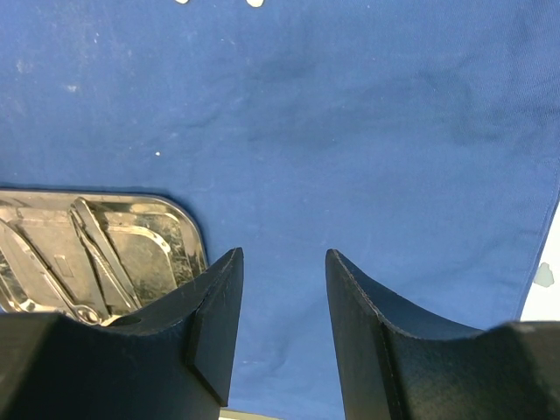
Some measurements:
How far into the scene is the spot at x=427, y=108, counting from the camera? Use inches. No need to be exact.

about 7 inches

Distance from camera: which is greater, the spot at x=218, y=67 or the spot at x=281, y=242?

the spot at x=281, y=242

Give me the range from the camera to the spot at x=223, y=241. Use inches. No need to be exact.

about 10 inches

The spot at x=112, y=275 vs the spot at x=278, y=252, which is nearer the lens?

the spot at x=278, y=252

